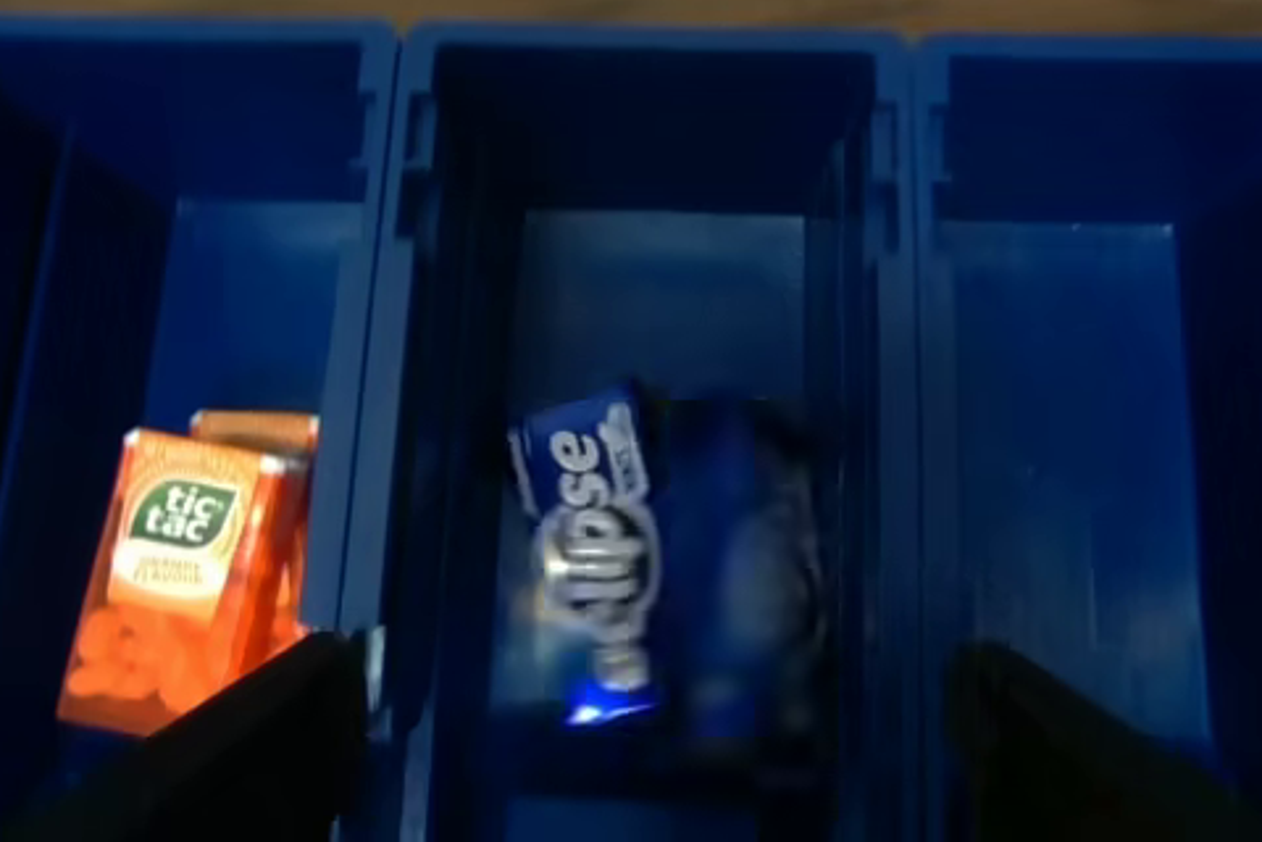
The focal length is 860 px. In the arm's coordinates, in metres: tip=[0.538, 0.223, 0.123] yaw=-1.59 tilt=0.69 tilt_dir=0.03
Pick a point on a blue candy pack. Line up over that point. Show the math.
Blue candy pack: at (629, 564)
Where the gripper would land: (685, 595)
Gap right in the image ≈ -0.012 m
Gap up in the image ≈ 0.007 m
Image right, in the arm's axes = (cos(yaw), sin(yaw)) = (cos(-1.59), sin(-1.59)) = (-0.019, -1.000)
Image up, in the arm's axes = (-sin(yaw), cos(yaw)) = (1.000, -0.019)
Move = gap right × image right + gap up × image up = -0.012 × (-0.019, -1.000) + 0.007 × (1.000, -0.019) = (0.007, 0.012) m
Goal = tip + move = (0.538, 0.223) + (0.007, 0.012) = (0.545, 0.235) m
Length of the move = √(0.007² + 0.012²) = 0.014 m
Lined up before moving (within 0.02 m)? 0.014 < 0.02, so yes
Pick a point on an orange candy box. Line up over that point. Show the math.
Orange candy box: at (177, 572)
Where the gripper would land: (685, 595)
Gap right in the image ≈ -0.107 m
Gap up in the image ≈ 0.002 m
Image right, in the arm's axes = (cos(yaw), sin(yaw)) = (cos(-1.59), sin(-1.59)) = (-0.019, -1.000)
Image up, in the arm's axes = (-sin(yaw), cos(yaw)) = (1.000, -0.019)
Move = gap right × image right + gap up × image up = -0.107 × (-0.019, -1.000) + 0.002 × (1.000, -0.019) = (0.004, 0.107) m
Goal = tip + move = (0.538, 0.223) + (0.004, 0.107) = (0.542, 0.330) m
Length of the move = √(0.004² + 0.107²) = 0.107 m
Lined up before moving (within 0.02 m)? 0.107 ≥ 0.02, so no
